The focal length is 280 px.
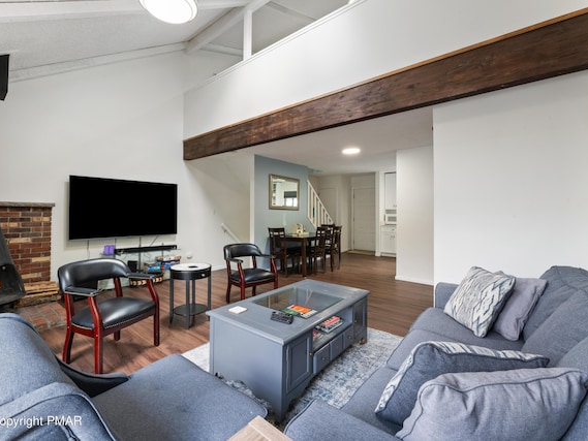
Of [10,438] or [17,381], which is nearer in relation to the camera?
[10,438]

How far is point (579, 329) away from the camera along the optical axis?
116cm

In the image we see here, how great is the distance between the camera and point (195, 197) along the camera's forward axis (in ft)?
17.9

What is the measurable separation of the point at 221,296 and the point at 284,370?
250 centimetres

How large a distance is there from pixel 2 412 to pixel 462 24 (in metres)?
3.42

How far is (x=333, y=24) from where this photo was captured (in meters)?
3.18

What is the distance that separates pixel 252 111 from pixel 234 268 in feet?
10.8

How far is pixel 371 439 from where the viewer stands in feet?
2.71

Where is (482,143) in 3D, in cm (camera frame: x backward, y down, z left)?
(-250, -66, -160)

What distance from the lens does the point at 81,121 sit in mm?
3921

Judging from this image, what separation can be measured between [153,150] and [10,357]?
4702 millimetres

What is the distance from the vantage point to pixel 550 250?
227cm

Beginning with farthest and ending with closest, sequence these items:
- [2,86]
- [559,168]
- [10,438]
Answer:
[2,86] → [559,168] → [10,438]

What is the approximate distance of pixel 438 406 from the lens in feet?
2.25

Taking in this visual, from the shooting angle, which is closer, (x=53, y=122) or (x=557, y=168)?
(x=557, y=168)

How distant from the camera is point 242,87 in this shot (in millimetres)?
4136

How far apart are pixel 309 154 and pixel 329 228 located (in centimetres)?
173

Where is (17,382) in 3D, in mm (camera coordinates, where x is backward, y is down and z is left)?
(-587, 356, 609)

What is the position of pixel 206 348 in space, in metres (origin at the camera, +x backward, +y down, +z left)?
(-2.39, 1.10, 0.76)

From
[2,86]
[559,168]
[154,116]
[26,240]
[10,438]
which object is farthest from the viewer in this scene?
[154,116]

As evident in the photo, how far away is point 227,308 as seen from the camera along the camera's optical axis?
199cm

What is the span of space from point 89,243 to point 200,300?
202 cm
